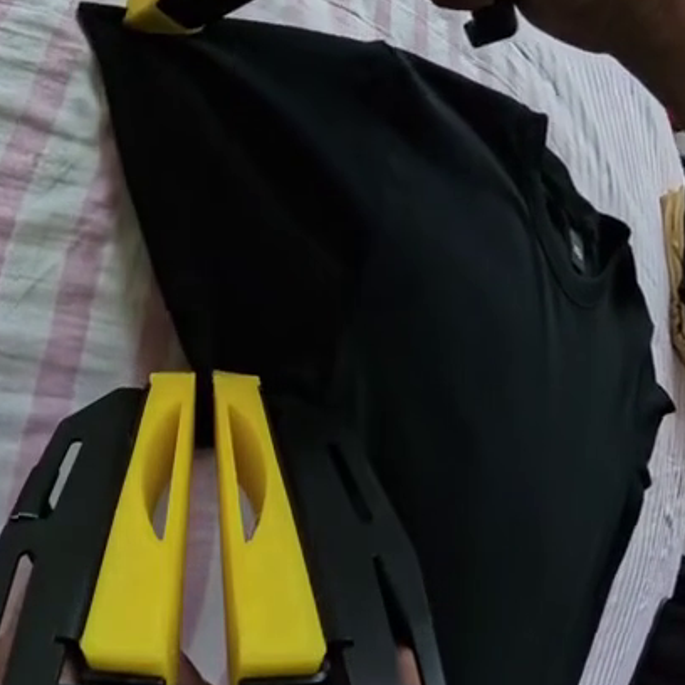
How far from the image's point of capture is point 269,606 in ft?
0.216

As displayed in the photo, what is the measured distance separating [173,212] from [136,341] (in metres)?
0.055

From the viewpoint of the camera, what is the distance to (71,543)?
6.5 cm

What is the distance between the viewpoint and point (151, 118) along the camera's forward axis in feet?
0.566

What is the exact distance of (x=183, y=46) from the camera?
17.9cm

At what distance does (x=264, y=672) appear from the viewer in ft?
0.189

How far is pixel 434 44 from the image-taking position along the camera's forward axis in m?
0.310

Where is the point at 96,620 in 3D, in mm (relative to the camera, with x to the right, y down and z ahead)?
(-34, 42, 55)

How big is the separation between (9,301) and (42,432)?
4.9 cm

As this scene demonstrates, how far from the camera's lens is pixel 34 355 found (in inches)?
5.53

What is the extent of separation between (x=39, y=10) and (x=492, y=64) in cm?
36.5

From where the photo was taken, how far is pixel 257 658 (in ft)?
0.189

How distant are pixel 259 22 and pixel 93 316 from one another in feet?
0.560

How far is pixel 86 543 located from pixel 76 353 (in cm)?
10.8

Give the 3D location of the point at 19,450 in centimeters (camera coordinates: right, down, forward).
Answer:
(-11.2, 3.8, 13.6)

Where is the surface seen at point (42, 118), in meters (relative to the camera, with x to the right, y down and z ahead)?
(-0.102, -0.086, 0.138)

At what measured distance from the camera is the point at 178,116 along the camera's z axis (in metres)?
0.179

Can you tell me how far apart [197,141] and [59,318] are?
94 millimetres
